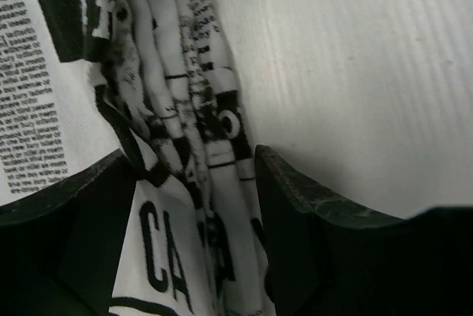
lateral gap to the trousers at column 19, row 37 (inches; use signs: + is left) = +3
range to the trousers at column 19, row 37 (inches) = 6
